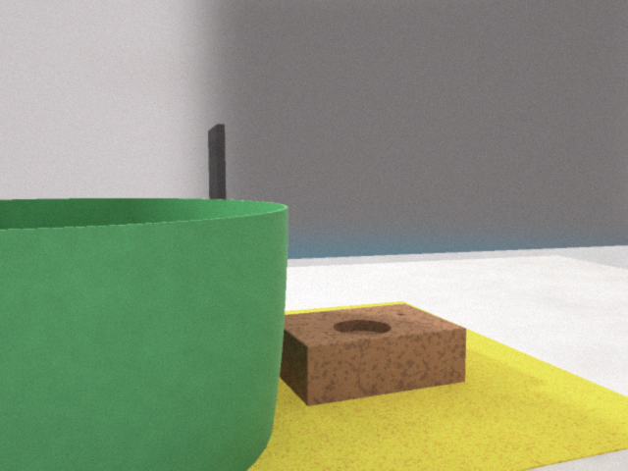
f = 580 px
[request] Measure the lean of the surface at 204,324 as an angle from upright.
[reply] 3 deg
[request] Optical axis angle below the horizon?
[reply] 6 deg
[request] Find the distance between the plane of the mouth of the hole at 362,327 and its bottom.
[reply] 0.2 inches
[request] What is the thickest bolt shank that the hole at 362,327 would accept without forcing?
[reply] 1.2 inches
